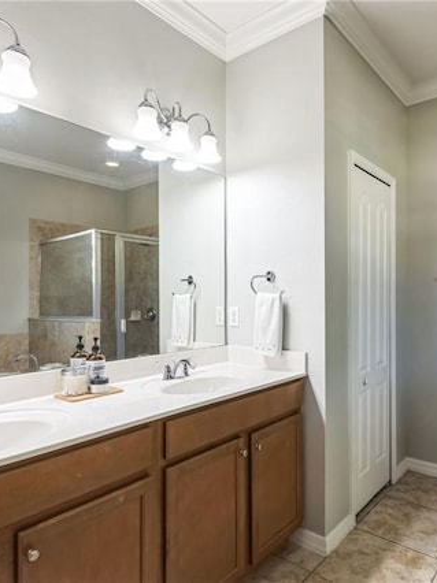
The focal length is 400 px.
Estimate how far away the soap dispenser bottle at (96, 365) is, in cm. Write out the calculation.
Endpoints: (94, 337), (100, 393)
True span ≈ 22.8 cm
Span in pixels = sqrt((100 - 94)^2 + (393 - 337)^2) = 56 px
Depth = focal length * true span / span in pixels = 400 * 22.8 / 56 = 162.9 cm
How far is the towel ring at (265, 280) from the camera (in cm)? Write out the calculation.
Endpoints: (249, 282), (276, 282)
True span ≈ 14.5 cm
Span in pixels = 276 - 249 = 27 px
Depth = focal length * true span / span in pixels = 400 * 14.5 / 27 = 214.8 cm
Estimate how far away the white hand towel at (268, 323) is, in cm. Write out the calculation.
Endpoints: (268, 291), (268, 356)
True span ≈ 33.3 cm
Span in pixels = 356 - 291 = 65 px
Depth = focal length * true span / span in pixels = 400 * 33.3 / 65 = 204.9 cm
